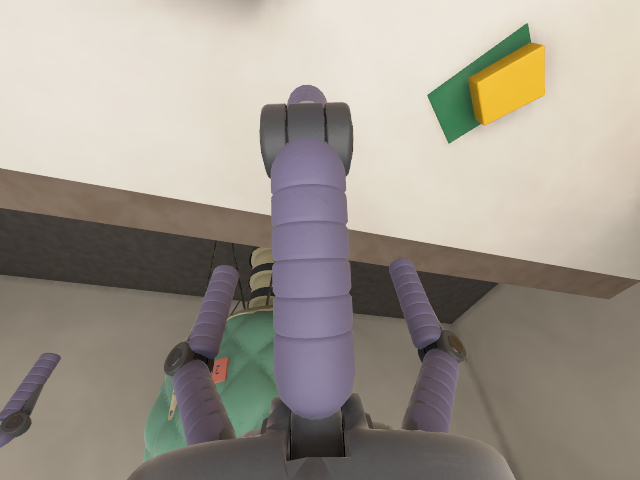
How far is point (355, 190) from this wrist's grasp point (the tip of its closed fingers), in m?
0.252

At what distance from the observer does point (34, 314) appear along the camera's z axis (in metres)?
1.462

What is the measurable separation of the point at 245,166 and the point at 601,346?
69.48 inches

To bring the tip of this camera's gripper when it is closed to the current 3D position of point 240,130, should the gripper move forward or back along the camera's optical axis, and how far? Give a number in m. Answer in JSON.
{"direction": "forward", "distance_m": 0.175}

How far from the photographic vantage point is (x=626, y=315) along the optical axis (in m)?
1.156

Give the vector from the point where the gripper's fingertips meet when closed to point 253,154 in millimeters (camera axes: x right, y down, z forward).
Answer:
(-80, -102, 196)

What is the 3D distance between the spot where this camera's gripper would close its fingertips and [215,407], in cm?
8.3

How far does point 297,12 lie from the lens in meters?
0.238

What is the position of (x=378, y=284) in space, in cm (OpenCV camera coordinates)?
(39.4, 30.0, 176.6)

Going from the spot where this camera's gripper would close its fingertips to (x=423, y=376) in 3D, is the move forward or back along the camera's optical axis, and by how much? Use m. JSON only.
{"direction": "back", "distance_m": 0.031}

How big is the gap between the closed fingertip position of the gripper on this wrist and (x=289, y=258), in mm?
91

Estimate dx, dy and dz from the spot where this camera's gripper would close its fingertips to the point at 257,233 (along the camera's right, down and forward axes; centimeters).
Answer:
(-11.2, -0.7, 35.1)

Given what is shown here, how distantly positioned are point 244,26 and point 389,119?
0.568 ft

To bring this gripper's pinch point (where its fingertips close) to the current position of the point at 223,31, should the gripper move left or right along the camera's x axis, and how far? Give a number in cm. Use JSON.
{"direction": "left", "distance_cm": 8.7}

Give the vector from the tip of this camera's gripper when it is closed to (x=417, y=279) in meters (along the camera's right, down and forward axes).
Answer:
(0.055, 0.026, 0.005)

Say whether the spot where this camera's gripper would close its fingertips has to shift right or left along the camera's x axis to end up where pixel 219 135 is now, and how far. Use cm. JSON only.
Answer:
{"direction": "left", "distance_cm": 11.6}

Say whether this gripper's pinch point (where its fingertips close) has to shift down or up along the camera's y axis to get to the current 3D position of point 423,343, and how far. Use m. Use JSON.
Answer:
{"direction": "down", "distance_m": 0.052}

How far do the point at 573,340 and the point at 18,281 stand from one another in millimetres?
3110

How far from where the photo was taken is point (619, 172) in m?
0.365

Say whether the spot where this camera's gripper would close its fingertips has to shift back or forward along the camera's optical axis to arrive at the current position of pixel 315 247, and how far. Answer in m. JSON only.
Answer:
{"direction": "back", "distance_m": 0.092}
